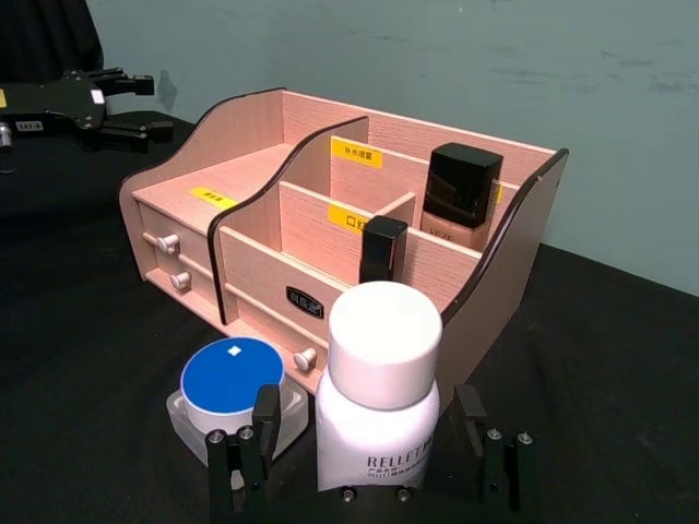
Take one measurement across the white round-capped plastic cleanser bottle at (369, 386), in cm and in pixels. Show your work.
Actual size ≈ 4.0 cm
Edges: (319, 384), (437, 389)
Apparent size = √((437 - 319)² + (389 - 384)²) = 118 px
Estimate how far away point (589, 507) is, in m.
0.229
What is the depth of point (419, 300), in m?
0.140
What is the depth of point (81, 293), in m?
0.365
